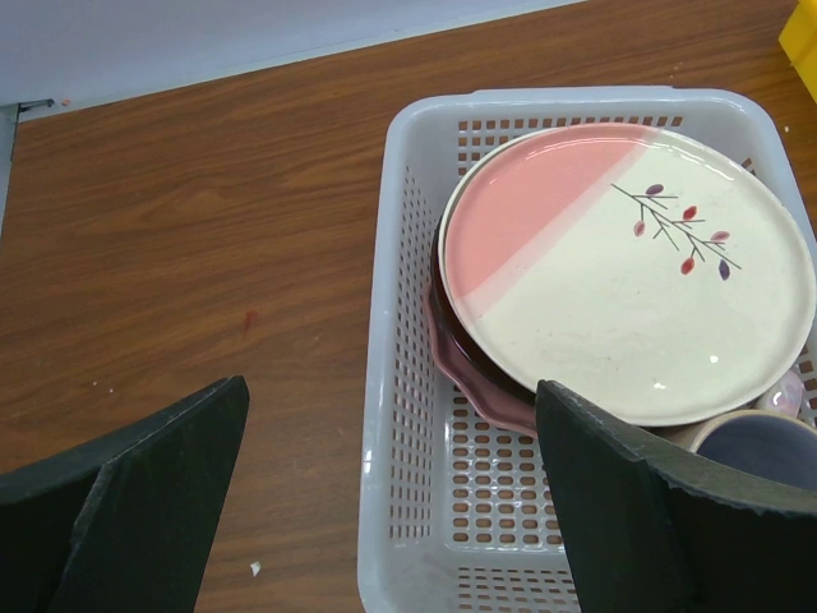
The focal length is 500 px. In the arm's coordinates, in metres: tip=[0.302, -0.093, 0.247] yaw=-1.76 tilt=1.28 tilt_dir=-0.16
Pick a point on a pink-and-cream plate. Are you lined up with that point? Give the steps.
Pink-and-cream plate: pixel (619, 264)
Going straight down, the gripper lands at: (429, 476)
Offset right in the image ≈ 0.119 m
Offset up in the image ≈ 0.110 m
Image right, in the arm's axes = (cos(yaw), sin(yaw)) = (cos(-1.76), sin(-1.76)) = (-0.188, -0.982)
Image up, in the arm's axes = (-sin(yaw), cos(yaw)) = (0.982, -0.188)
Move = offset right * image right + offset up * image up = 0.119 * (-0.188, -0.982) + 0.110 * (0.982, -0.188) = (0.086, -0.138) m
Target = tip + move = (0.302, -0.093) + (0.086, -0.138) = (0.388, -0.231) m
Distance to move = sqrt(0.086^2 + (-0.138)^2) = 0.163 m
Lined up (within 0.02 m)? 0.163 >= 0.02, so no
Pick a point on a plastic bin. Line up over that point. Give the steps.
Plastic bin: pixel (461, 535)
Going straight down, the gripper lands at: (429, 476)
Offset right in the image ≈ 0.019 m
Offset up in the image ≈ -0.036 m
Image right, in the arm's axes = (cos(yaw), sin(yaw)) = (cos(-1.76), sin(-1.76)) = (-0.188, -0.982)
Image up, in the arm's axes = (-sin(yaw), cos(yaw)) = (0.982, -0.188)
Move = offset right * image right + offset up * image up = 0.019 * (-0.188, -0.982) + (-0.036) * (0.982, -0.188) = (-0.039, -0.012) m
Target = tip + move = (0.302, -0.093) + (-0.039, -0.012) = (0.263, -0.105) m
Distance to move = sqrt((-0.039)^2 + (-0.012)^2) = 0.041 m
Lined up already (within 0.02 m)? 0.041 >= 0.02, so no
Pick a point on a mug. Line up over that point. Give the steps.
Mug: pixel (770, 446)
Going straight down, the gripper lands at: (429, 476)
Offset right in the image ≈ 0.177 m
Offset up in the image ≈ 0.002 m
Image right, in the arm's axes = (cos(yaw), sin(yaw)) = (cos(-1.76), sin(-1.76)) = (-0.188, -0.982)
Image up, in the arm's axes = (-sin(yaw), cos(yaw)) = (0.982, -0.188)
Move = offset right * image right + offset up * image up = 0.177 * (-0.188, -0.982) + 0.002 * (0.982, -0.188) = (-0.031, -0.174) m
Target = tip + move = (0.302, -0.093) + (-0.031, -0.174) = (0.271, -0.267) m
Distance to move = sqrt((-0.031)^2 + (-0.174)^2) = 0.177 m
Lined up already (within 0.02 m)? 0.177 >= 0.02, so no
